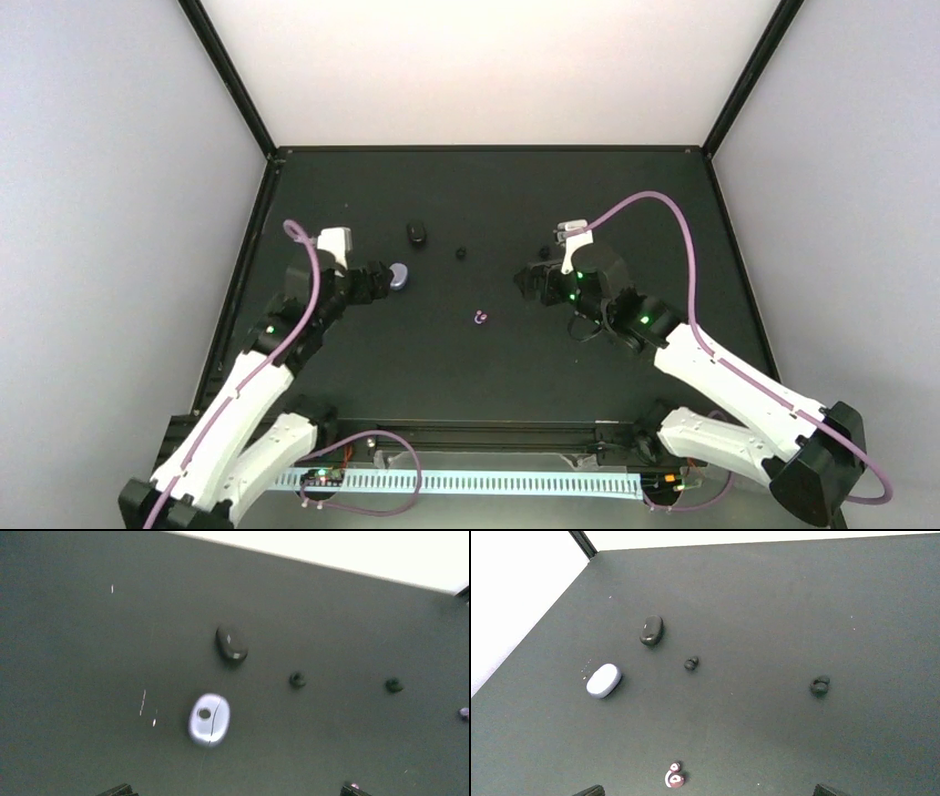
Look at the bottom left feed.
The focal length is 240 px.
the case at (209, 718) distance from viewpoint: 11.1 inches
viewer distance to the surface at (242, 578): 18.5 inches
point-to-point distance the surface at (122, 776)–the case at (209, 718): 4.2 inches
camera proximity the surface at (272, 740) vs the surface at (354, 559): the surface at (272, 740)
distance between the surface at (297, 761) and the surface at (242, 578): 13.4 inches
sensor-to-surface at (297, 761) distance: 12.1 inches
